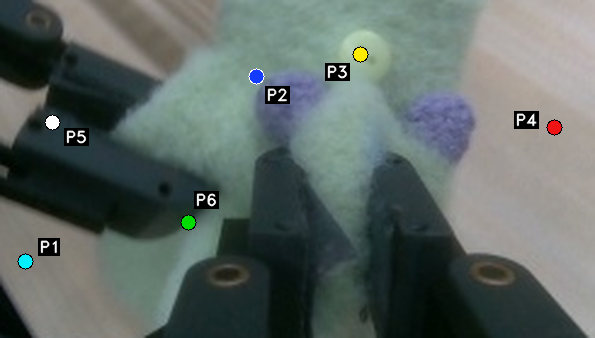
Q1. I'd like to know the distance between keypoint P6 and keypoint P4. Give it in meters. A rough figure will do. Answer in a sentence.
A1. That's roughly 0.14 m.

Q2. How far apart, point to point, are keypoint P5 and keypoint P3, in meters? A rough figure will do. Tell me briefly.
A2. About 0.06 m, straight-line.

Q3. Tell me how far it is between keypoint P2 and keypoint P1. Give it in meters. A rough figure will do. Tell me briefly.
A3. Somewhere around 0.14 m.

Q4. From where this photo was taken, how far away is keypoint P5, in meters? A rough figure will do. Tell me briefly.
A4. 0.10 m or so.

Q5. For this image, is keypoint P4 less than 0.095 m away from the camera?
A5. no

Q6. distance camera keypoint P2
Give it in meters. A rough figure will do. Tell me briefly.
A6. Estimated at 0.10 m.

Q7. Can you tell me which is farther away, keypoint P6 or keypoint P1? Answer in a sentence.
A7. The farther one is keypoint P1.

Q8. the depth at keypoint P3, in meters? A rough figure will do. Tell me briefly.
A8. Somewhere near 0.10 m.

